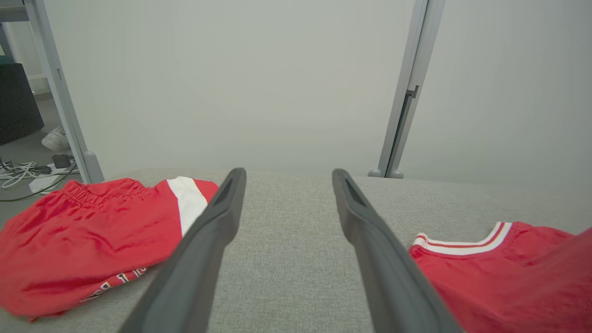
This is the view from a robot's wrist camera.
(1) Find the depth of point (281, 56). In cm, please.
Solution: about 59.0 centimeters
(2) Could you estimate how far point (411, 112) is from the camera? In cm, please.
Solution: about 63.8 centimeters
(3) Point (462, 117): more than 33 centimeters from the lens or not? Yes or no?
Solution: yes
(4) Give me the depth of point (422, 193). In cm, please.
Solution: about 37.9 centimeters
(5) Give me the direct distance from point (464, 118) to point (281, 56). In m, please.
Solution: about 0.536 meters
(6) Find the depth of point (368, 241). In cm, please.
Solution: about 7.1 centimeters
